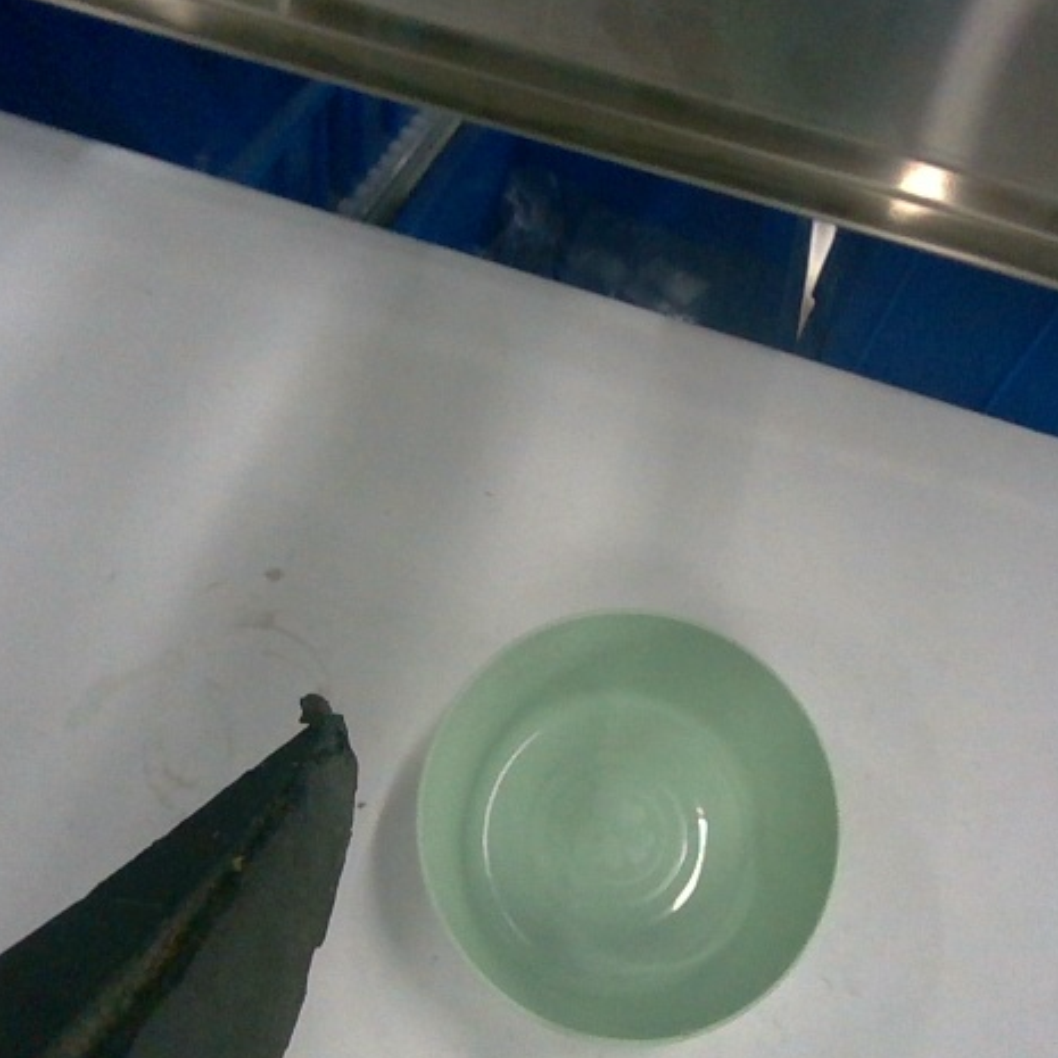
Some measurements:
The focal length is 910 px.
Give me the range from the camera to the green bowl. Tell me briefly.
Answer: Roughly 29.4 cm.
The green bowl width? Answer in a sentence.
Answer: My estimate is 11.7 cm.
